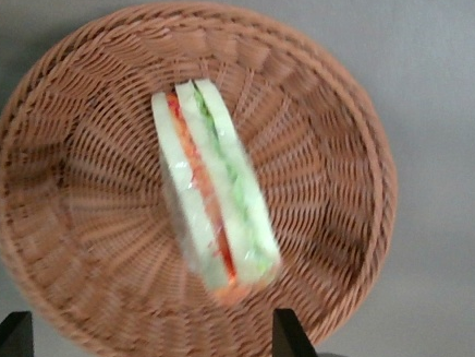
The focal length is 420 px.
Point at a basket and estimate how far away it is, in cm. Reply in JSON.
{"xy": [80, 210], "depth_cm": 33.0}
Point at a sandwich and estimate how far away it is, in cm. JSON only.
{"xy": [214, 193], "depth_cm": 25.3}
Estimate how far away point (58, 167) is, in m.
0.32
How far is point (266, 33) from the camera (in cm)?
27.0
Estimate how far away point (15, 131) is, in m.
0.28
